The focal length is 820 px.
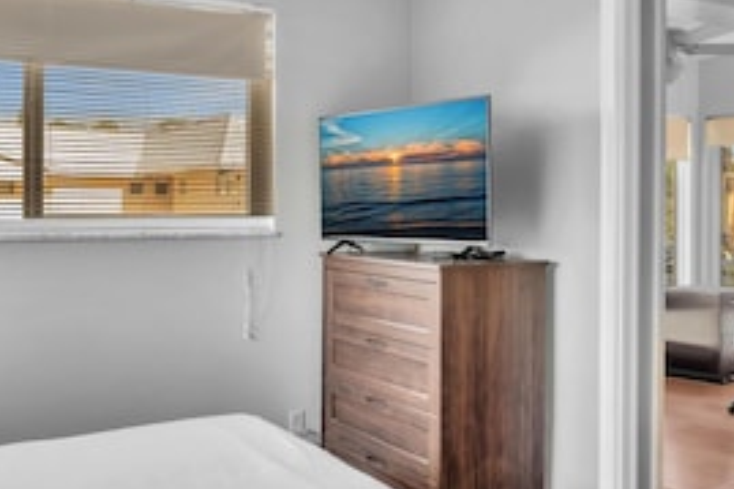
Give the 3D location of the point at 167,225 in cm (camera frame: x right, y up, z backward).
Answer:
(-84, 8, -340)

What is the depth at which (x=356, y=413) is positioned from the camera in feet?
11.5

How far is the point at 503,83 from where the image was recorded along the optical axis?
3496 mm

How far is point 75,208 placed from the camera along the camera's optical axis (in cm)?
323

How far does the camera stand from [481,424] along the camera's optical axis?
3.11 m

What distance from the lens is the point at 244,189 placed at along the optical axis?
11.8 ft

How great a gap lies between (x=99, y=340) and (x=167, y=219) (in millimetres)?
568

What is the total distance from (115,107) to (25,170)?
45 centimetres

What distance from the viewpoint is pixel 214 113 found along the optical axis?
140 inches

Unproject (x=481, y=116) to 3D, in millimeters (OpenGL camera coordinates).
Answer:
(417, 478, -3057)

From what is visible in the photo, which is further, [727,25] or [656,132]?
[727,25]

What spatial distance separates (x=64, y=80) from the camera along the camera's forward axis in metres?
3.21

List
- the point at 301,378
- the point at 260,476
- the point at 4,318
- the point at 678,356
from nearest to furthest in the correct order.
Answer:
the point at 260,476, the point at 4,318, the point at 301,378, the point at 678,356

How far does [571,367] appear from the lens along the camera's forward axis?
10.7 ft

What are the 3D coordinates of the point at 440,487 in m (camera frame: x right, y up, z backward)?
(0.26, -0.88, -3.01)

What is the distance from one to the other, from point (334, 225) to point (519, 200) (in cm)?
79

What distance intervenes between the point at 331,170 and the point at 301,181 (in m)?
0.19

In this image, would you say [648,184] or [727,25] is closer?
[648,184]

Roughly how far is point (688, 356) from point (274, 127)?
161 inches

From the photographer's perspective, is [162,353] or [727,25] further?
[727,25]

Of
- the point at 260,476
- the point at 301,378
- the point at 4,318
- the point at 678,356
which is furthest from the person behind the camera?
the point at 678,356

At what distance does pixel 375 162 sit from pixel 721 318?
390 centimetres

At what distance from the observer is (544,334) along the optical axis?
3324mm
